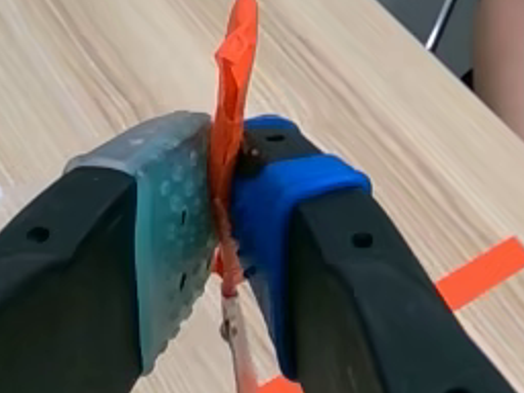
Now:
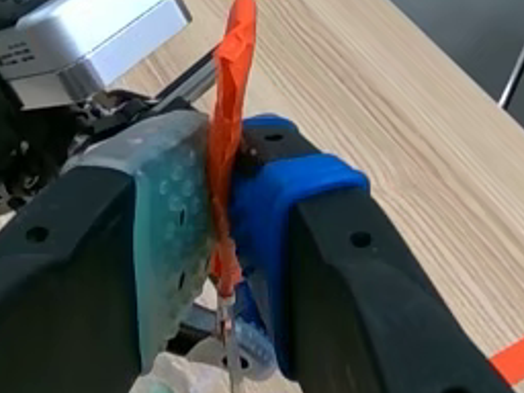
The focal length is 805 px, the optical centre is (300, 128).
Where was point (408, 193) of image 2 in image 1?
[324, 134]
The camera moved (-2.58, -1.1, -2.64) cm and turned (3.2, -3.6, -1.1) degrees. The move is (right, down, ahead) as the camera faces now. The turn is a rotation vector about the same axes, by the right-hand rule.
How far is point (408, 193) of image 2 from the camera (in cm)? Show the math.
Same point in image 1: (324, 134)
Lens distortion: small
With the camera's turn undone = (324, 134) rotated by (-3.2, 3.6, 1.1) degrees = (374, 180)
Shift in x = 374 − 408 = -34 px
Pixels from centre = 374 − 300 = 74 px
Depth = (focal length × move right − pixels from centre × move ahead) / shift = (805 × (-2.58) − 74 × (-2.64)) / (-34) = (-2076.9 − (-195.36)) / (-34) = -1881.54 / (-34) = 55.3 cm
